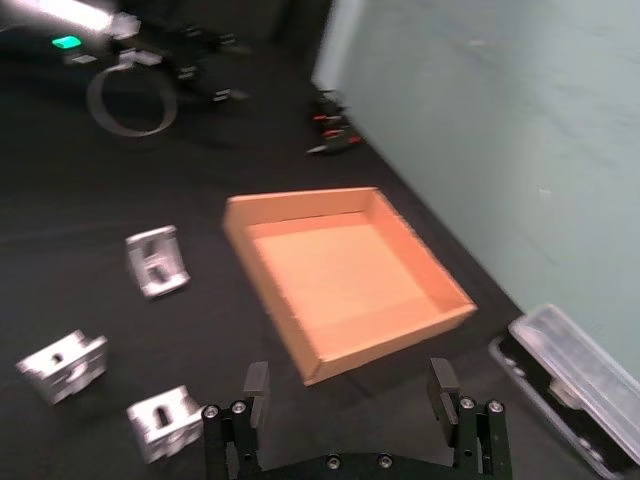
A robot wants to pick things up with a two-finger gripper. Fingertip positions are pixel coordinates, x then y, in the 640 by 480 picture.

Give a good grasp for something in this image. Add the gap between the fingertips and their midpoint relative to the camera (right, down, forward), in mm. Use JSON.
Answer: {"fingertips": [[383, 328], [420, 359]], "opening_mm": 45, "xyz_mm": [82, 101, 387]}

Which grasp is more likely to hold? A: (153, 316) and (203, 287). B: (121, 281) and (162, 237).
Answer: B

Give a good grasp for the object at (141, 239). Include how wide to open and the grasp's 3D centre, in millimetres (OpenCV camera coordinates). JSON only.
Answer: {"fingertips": [[126, 275], [180, 254]], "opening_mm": 53, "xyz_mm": [-147, 21, 351]}

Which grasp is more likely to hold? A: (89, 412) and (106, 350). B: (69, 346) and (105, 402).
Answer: B

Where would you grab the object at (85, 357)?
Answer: [[32, 387], [113, 373]]

